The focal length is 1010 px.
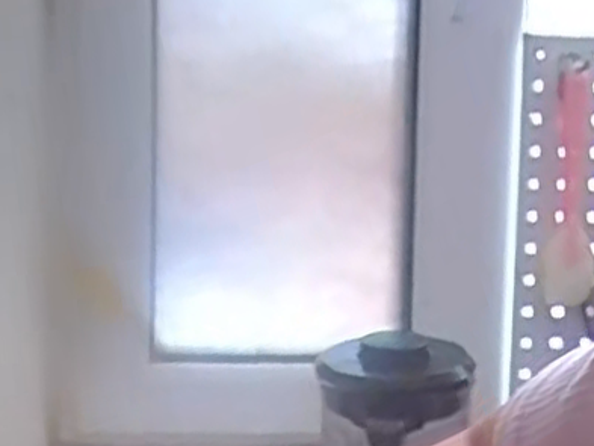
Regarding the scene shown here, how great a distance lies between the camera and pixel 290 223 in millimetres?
1399

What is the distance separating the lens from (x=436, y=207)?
1.181m

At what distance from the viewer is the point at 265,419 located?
1305mm

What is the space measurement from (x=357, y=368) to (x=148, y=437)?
411mm

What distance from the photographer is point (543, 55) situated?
3.666ft

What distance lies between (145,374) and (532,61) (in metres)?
0.619

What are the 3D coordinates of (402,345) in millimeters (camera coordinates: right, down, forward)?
(100, 116, 959)

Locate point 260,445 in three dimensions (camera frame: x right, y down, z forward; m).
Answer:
(-0.046, 0.282, 1.278)

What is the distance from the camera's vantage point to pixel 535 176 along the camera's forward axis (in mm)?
1131

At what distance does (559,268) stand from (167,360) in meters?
0.484

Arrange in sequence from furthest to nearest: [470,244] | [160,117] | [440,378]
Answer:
[470,244], [160,117], [440,378]

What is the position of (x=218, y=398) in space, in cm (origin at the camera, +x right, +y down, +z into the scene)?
(-9.9, 22.0, 126.0)

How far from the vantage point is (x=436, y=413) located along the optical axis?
90.9 cm

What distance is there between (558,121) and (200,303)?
554 mm

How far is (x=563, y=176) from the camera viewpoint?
114.1 cm

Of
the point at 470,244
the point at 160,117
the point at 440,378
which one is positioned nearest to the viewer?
the point at 440,378

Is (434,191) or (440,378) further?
(434,191)

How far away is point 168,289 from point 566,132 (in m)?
0.543

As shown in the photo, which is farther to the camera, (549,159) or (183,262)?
(183,262)

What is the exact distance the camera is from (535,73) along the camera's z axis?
111.8 centimetres

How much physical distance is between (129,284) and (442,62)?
0.471 metres

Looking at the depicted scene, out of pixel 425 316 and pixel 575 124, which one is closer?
pixel 575 124

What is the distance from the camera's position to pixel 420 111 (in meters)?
1.092
